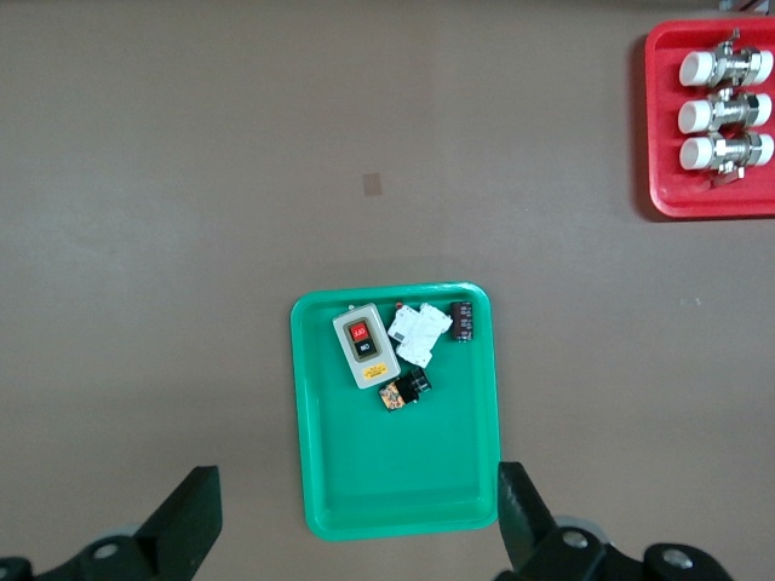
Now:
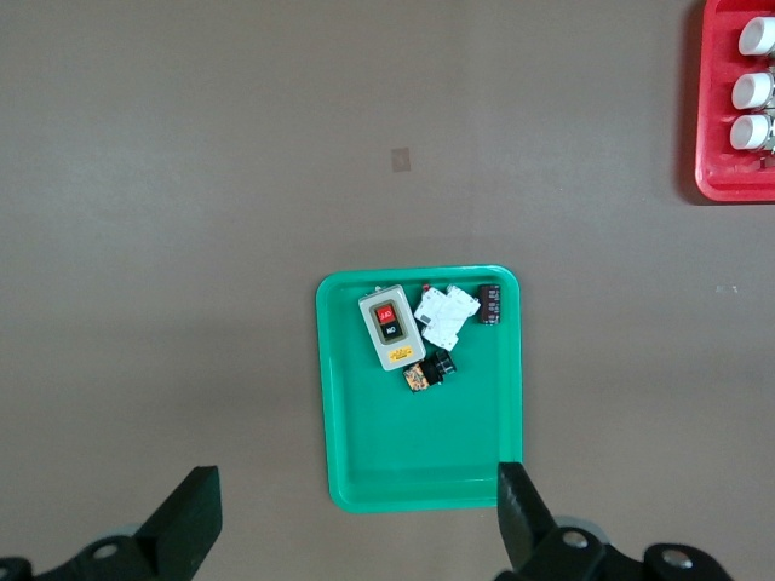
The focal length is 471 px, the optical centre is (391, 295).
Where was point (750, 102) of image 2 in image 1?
[693, 126]
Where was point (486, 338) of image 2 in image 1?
[459, 354]
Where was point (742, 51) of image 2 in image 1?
[683, 82]
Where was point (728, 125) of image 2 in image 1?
[677, 148]
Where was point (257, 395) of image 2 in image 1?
[231, 419]
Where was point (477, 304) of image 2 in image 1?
[450, 320]
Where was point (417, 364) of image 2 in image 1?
[392, 383]
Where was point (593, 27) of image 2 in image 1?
[547, 61]
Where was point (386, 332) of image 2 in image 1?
[360, 349]
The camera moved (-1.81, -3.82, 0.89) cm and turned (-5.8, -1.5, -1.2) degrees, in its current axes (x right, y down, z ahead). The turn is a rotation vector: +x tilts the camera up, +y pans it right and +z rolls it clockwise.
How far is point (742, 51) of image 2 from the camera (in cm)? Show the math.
In image 1: (683, 82)
Lens distortion: small
With the camera's turn undone = (683, 82) rotated by (5.8, 1.5, 1.2) degrees = (722, 24)
Disparity in y = 24 − 51 = -27 px
Pixels from centre = 24 − 295 = -271 px
Depth = (focal length × move down − pixels from centre × move ahead) ÷ disparity = (471 × (-3.82) − (-271) × 0.89) ÷ (-27) = (-1799.22 − (-241.19)) ÷ (-27) = -1558.03 ÷ (-27) = 57.7 cm
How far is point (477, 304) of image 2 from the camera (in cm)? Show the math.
In image 1: (450, 320)
Lens distortion: small
With the camera's turn undone = (450, 320) rotated by (5.8, 1.5, 1.2) degrees = (463, 274)
Disparity in y = 274 − 304 = -30 px
Pixels from centre = 274 − 295 = -21 px
Depth = (focal length × move down − pixels from centre × move ahead) ÷ disparity = (471 × (-3.82) − (-21) × 0.89) ÷ (-30) = (-1799.22 − (-18.69)) ÷ (-30) = -1780.53 ÷ (-30) = 59.4 cm
